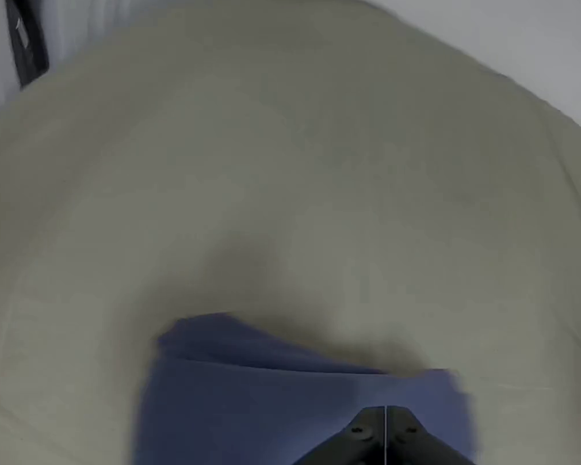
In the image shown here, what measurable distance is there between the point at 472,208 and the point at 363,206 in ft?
0.56

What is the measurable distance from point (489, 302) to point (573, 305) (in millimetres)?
172

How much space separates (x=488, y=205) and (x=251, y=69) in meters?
0.44

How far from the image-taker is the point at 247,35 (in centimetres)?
62.0

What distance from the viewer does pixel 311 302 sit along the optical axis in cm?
27.3

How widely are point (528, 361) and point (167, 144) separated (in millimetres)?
472

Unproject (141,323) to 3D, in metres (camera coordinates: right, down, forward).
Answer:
(-0.119, 0.065, 0.237)

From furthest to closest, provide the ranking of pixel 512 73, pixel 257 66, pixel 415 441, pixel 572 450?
pixel 512 73, pixel 257 66, pixel 572 450, pixel 415 441

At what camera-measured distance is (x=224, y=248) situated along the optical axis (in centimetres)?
29.3

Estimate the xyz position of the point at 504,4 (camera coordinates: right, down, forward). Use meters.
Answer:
(0.540, -0.689, 0.654)

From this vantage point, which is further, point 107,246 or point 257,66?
point 257,66

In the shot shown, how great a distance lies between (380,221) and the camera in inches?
13.66

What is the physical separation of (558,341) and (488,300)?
11.6 cm

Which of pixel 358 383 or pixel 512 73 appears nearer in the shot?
pixel 358 383

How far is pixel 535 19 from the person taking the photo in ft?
2.10

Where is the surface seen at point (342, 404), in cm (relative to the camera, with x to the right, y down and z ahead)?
(3.3, 12.8, 22.0)

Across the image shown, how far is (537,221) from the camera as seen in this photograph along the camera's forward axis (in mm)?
420

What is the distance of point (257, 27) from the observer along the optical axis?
658 millimetres

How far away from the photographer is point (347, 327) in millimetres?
263

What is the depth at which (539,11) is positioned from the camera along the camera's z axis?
61.6 cm

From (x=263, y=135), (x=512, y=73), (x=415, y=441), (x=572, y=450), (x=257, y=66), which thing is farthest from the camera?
(x=512, y=73)

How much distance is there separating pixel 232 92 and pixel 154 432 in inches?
16.83
